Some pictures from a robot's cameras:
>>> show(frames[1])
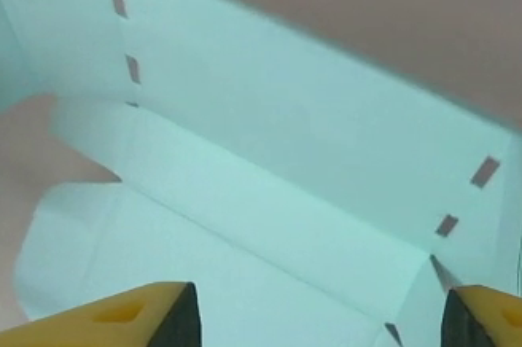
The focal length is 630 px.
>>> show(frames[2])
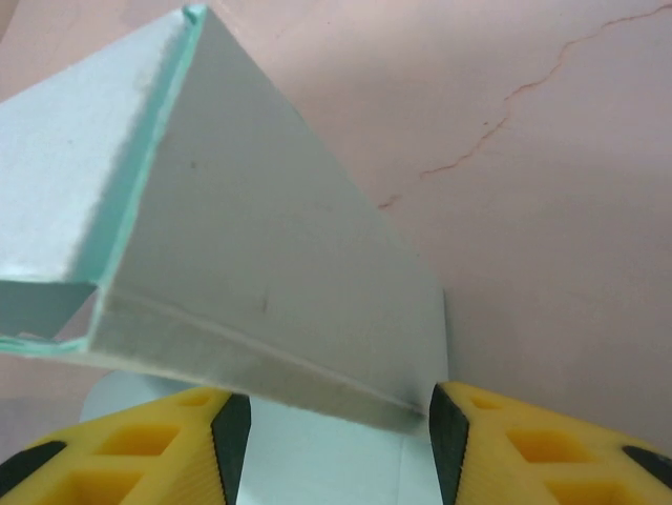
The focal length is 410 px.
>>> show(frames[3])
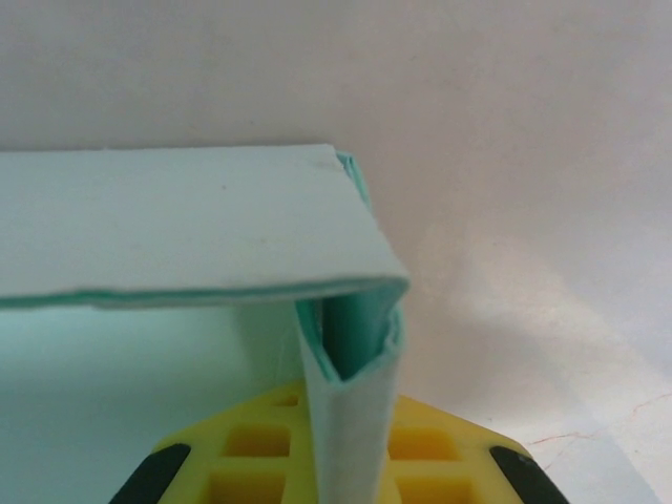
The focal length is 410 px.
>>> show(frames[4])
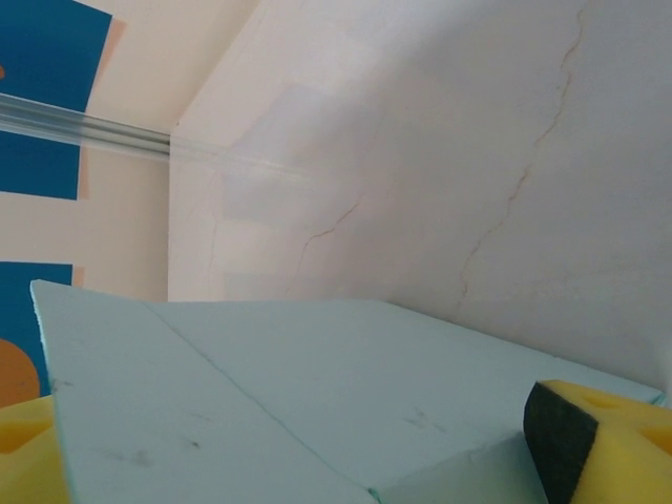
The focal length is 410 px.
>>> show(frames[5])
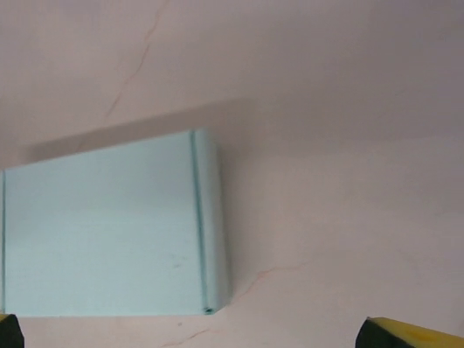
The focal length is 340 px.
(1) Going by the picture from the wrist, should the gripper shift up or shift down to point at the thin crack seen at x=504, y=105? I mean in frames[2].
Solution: Up
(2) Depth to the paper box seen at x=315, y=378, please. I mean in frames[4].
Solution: 117 millimetres
